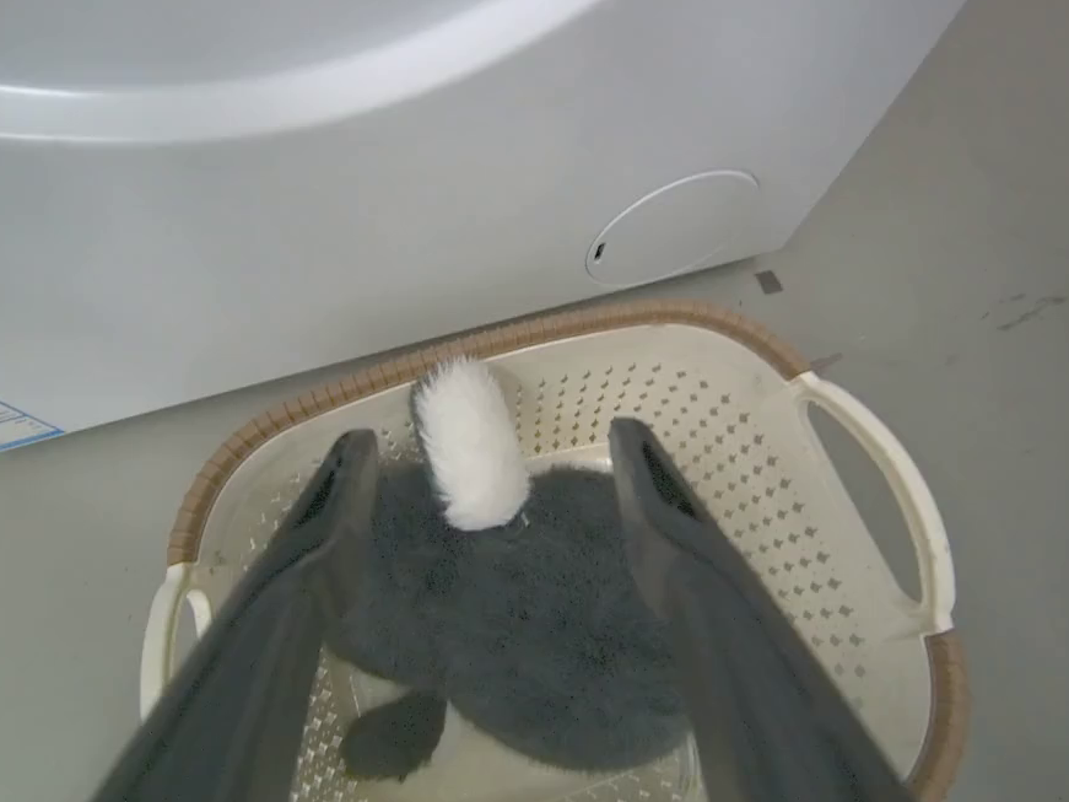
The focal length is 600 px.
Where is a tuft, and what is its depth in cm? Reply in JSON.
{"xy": [471, 442], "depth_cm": 27.7}
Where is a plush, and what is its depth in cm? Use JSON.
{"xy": [519, 633], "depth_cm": 27.2}
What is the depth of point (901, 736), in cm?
22.7
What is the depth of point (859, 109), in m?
0.318
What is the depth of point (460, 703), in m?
0.287
